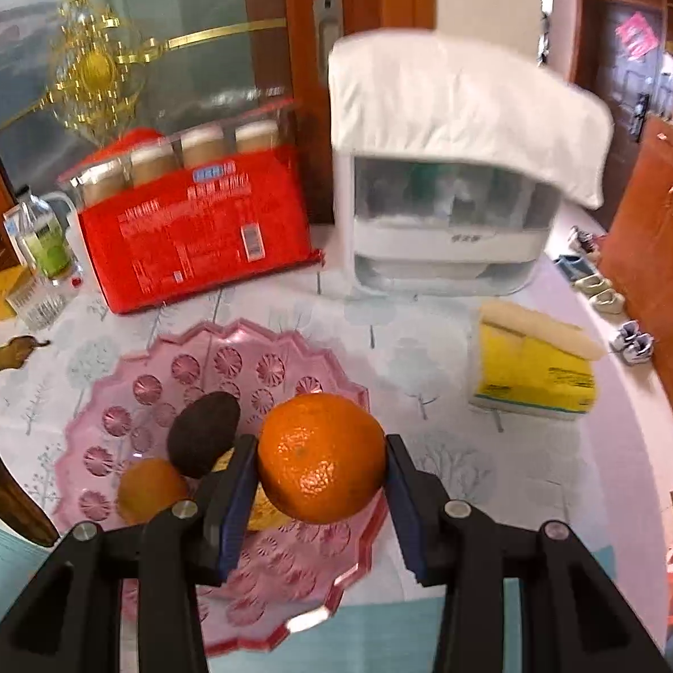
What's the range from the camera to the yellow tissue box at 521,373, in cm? The depth is 28 cm.
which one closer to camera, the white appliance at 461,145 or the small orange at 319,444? The small orange, by the look of it.
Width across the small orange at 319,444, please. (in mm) About 41 mm.
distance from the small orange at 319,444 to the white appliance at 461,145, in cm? Close to 26 cm.
